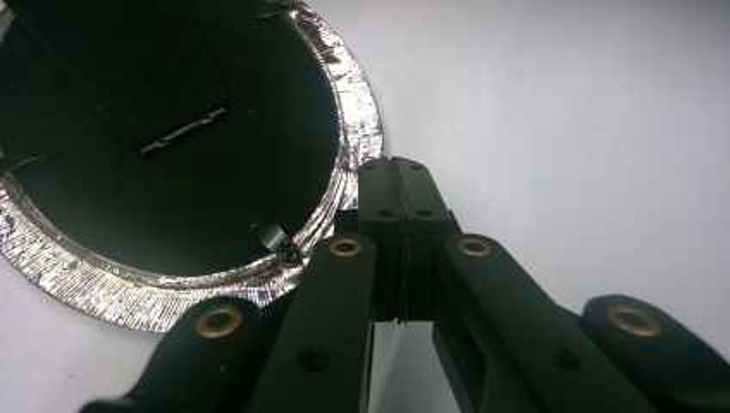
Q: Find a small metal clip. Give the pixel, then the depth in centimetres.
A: x=283, y=241, 10 cm
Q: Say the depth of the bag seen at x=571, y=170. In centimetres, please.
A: no bag in this image
